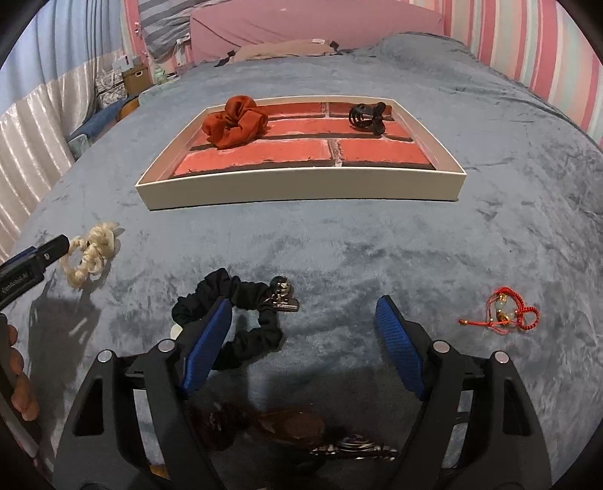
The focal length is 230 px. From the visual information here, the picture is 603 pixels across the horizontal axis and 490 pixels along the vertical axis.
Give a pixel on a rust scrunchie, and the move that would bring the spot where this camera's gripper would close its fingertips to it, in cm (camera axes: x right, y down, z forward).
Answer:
(234, 121), offset (-9.3, -19.9, 15.2)

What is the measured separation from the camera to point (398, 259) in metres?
0.16

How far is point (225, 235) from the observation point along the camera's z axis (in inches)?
7.15

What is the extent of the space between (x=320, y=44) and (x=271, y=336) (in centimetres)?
174.0

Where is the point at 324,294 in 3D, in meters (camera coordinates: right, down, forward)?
(0.014, 0.034, 0.144)

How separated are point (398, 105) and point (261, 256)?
329 mm

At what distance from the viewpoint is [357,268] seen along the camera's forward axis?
156mm

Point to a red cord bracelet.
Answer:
(502,314)

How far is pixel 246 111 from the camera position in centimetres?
28.0

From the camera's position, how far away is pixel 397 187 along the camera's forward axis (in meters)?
0.19

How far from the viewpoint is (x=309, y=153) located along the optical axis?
26.0 cm

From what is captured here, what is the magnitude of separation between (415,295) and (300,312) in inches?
3.02

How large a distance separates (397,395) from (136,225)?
0.27 m

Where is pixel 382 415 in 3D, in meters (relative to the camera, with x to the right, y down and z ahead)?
(0.044, 0.094, 0.093)

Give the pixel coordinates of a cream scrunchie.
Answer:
(90, 252)

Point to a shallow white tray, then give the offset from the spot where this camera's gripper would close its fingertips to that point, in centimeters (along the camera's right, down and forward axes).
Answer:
[301,185], offset (-0.1, -8.2, 6.3)

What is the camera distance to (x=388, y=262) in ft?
0.52

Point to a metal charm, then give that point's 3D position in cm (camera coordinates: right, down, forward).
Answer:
(286, 304), at (-0.9, 3.8, 13.5)

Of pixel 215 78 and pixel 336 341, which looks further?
pixel 215 78

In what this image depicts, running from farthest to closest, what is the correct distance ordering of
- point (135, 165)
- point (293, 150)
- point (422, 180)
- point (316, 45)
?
point (316, 45) > point (135, 165) > point (293, 150) > point (422, 180)

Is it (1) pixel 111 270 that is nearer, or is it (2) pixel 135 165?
(1) pixel 111 270

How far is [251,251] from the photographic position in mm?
169
